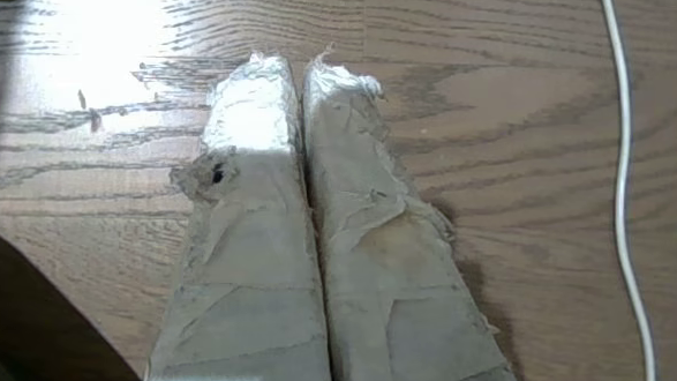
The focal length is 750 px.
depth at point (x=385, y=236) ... 0.09 m.
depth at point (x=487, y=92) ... 0.62 m.
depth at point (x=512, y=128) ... 0.62 m.
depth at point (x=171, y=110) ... 0.58 m.
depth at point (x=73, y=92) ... 0.57 m.
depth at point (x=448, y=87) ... 0.61 m.
